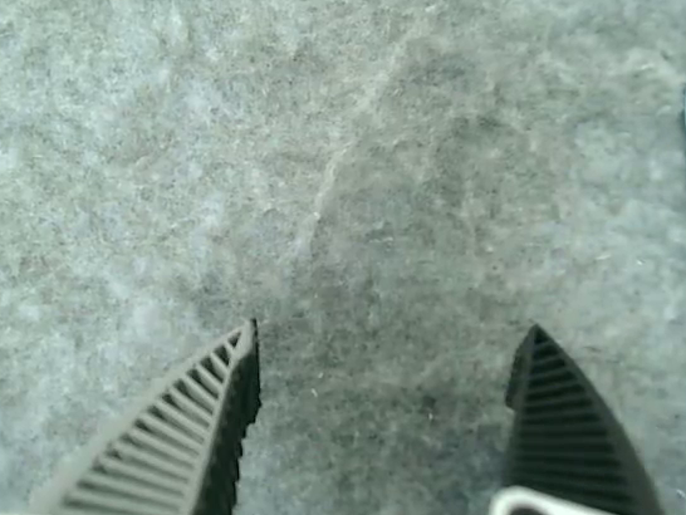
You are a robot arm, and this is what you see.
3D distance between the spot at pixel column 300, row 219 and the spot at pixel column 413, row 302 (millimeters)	44
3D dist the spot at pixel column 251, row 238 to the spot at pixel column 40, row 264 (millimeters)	73
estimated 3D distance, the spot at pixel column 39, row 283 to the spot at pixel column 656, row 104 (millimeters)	199
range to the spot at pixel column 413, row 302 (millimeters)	164
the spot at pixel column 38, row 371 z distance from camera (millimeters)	179
